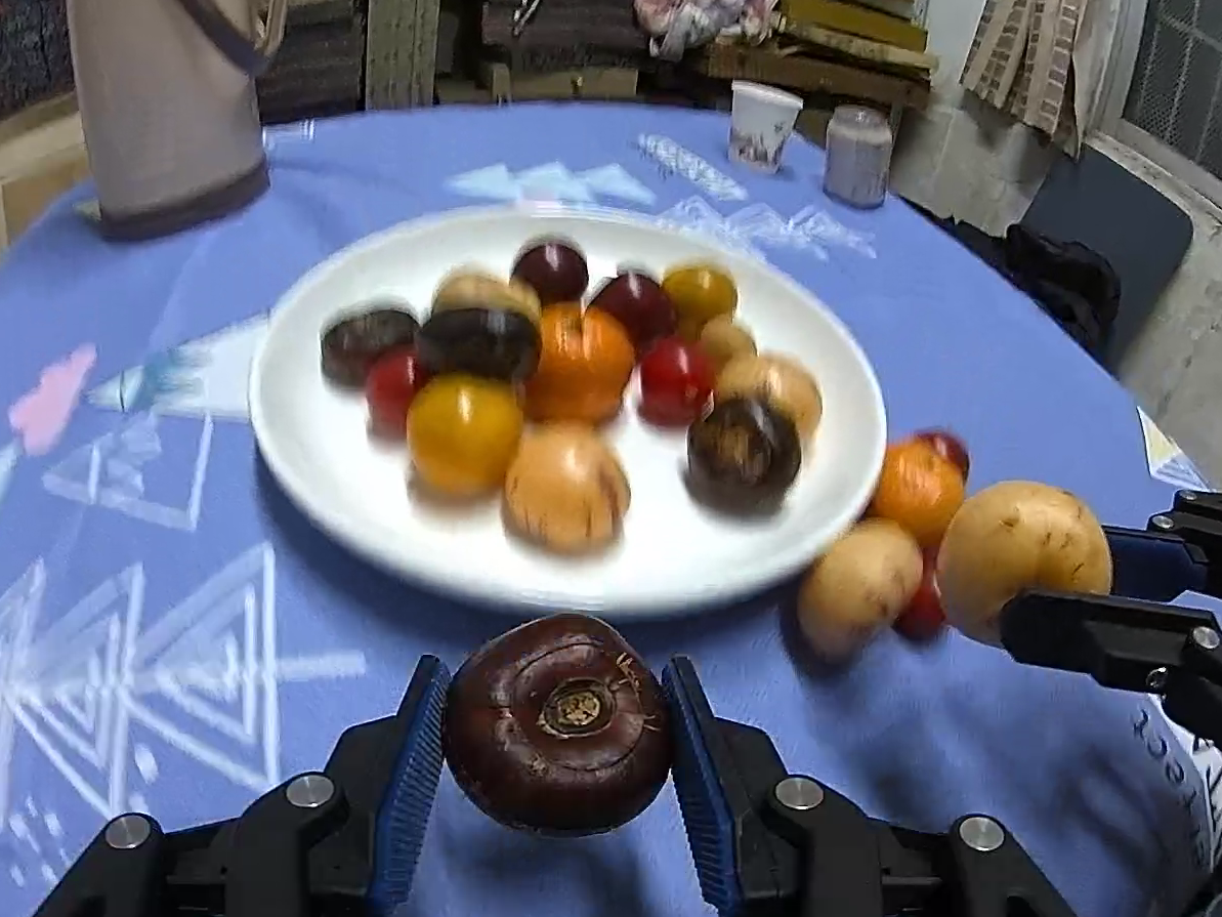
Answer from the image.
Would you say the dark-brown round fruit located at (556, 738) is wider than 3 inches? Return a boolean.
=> false
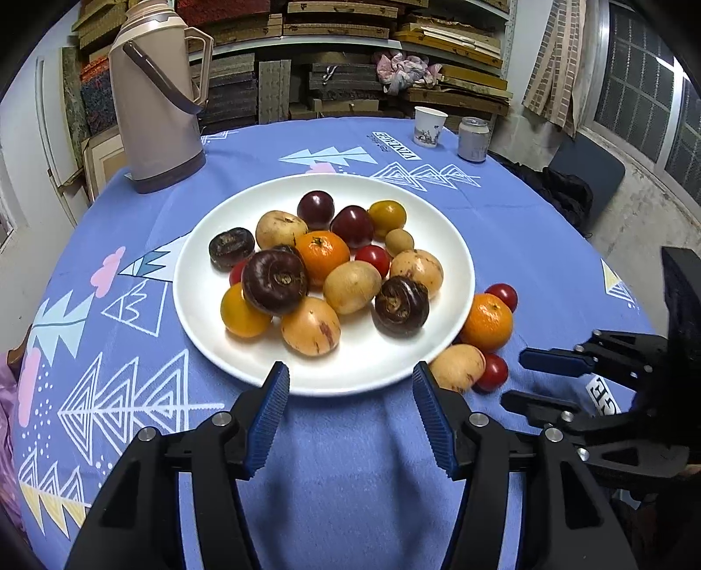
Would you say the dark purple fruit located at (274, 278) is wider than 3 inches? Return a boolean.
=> false
